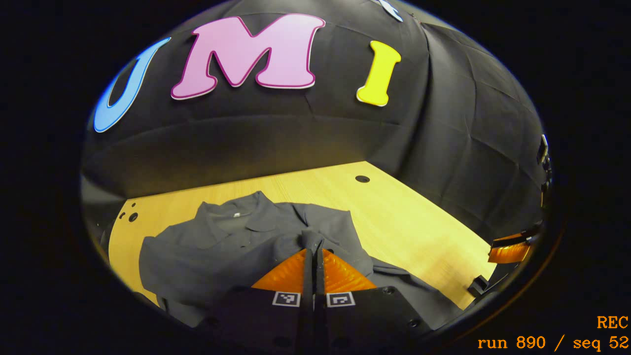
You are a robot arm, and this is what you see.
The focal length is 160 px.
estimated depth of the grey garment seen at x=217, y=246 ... 26.0 centimetres
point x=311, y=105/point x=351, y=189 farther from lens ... Point x=351, y=189
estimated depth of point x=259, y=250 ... 26.1 centimetres
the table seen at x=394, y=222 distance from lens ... 35.9 centimetres
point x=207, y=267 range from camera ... 20.6 centimetres
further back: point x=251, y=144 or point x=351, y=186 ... Point x=351, y=186
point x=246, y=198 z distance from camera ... 39.6 centimetres
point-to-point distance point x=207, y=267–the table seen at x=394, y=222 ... 44.5 centimetres
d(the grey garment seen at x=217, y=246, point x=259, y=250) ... 10.1 centimetres
